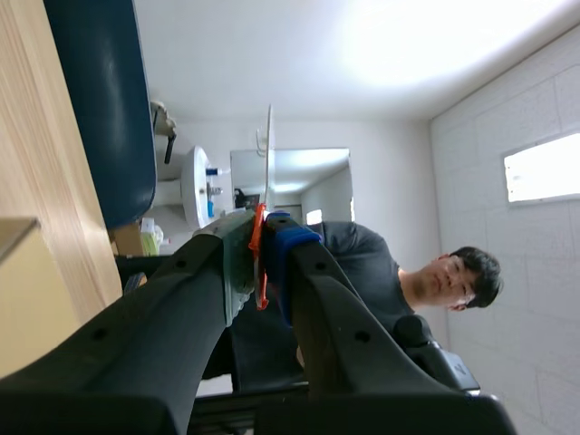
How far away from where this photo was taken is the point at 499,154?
85.35 inches

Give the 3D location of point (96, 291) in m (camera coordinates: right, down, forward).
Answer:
(-0.282, 0.108, 0.499)

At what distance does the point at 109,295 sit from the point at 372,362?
0.58 metres

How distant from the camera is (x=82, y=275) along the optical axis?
45.5 centimetres

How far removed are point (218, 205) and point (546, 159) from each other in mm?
2111

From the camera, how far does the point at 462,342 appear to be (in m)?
2.65

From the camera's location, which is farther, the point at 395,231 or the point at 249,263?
the point at 395,231

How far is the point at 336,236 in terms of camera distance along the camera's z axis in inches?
44.80

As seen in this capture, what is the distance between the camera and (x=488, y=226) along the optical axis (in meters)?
2.30

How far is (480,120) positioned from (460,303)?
5.505ft

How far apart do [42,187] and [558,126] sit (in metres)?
2.17

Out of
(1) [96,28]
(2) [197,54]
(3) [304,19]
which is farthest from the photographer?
(2) [197,54]

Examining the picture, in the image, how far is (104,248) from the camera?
535 mm

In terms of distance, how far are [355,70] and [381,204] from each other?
3.780ft

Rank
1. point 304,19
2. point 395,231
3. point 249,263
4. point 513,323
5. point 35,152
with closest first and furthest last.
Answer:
point 249,263 < point 35,152 < point 304,19 < point 513,323 < point 395,231

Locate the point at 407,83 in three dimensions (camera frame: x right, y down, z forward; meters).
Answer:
(0.706, -0.829, 2.223)

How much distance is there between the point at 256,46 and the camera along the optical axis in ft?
5.82

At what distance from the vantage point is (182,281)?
0.272 feet

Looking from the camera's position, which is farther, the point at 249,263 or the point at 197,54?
the point at 197,54

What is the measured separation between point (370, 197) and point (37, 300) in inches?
108.67

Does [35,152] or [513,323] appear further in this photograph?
[513,323]

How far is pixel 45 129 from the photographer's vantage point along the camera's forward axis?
1.251 feet

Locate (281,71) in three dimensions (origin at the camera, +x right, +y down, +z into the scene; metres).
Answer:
(-0.079, -0.826, 2.024)
